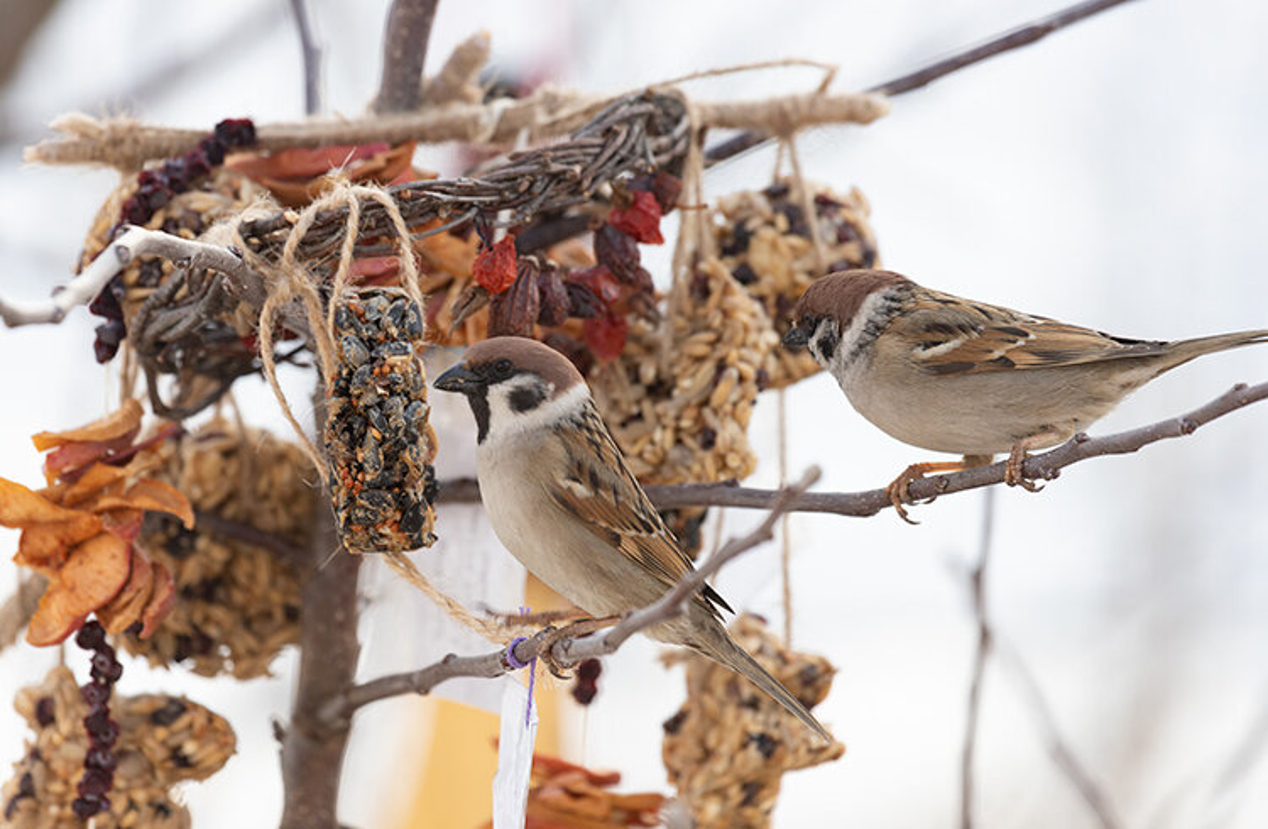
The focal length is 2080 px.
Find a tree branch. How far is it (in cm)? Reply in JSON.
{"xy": [567, 643], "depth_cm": 47.6}
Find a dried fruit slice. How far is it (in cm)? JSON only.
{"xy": [95, 428], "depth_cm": 53.3}
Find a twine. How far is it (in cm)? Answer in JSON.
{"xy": [453, 604], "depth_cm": 50.1}
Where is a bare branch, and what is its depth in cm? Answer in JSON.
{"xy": [423, 126], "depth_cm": 59.1}
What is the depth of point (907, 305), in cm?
54.2
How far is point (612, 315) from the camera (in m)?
0.565
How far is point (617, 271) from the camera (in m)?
0.555
